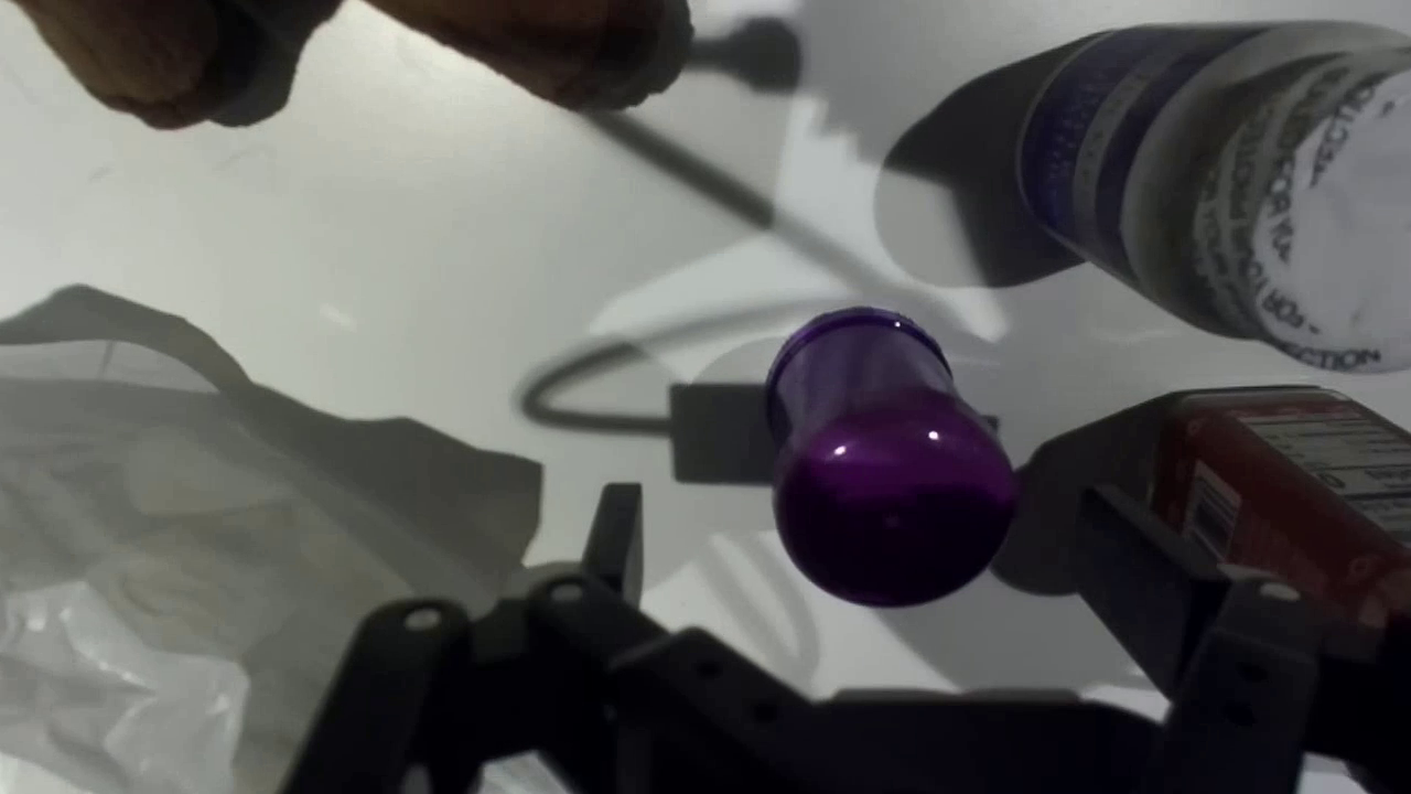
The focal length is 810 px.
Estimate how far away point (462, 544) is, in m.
0.23
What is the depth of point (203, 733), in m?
0.13
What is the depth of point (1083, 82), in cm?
15.0
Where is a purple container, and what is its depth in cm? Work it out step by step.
Location: (896, 486)
Opposite edges: (777, 526), (963, 403)
Apparent span = √((963 − 777)² + (526 − 403)²) = 223 px
Real span ≈ 3.9 cm
Depth = focal length × real span / apparent span = 810 × 3.9 / 223 = 14.2 cm
